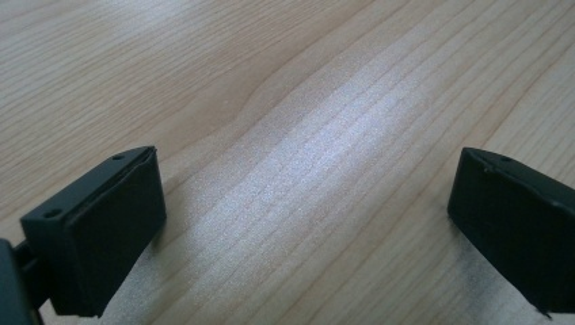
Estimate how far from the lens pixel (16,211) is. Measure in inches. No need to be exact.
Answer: 4 in.
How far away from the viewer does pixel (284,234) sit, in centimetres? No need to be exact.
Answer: 9 cm.
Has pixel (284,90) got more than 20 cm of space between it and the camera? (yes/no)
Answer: No.
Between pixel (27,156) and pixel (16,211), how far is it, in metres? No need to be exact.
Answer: 0.02 m.
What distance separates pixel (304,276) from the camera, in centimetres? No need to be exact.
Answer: 9 cm.
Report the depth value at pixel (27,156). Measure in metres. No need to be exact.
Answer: 0.10 m.
